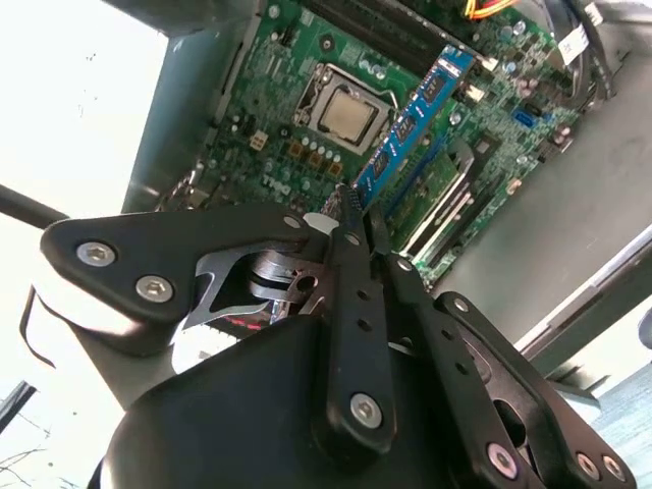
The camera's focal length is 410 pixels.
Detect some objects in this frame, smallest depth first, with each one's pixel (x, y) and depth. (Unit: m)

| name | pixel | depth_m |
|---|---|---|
| black cable | [561, 22] | 0.217 |
| black cable | [596, 47] | 0.233 |
| green expansion card | [311, 100] | 0.315 |

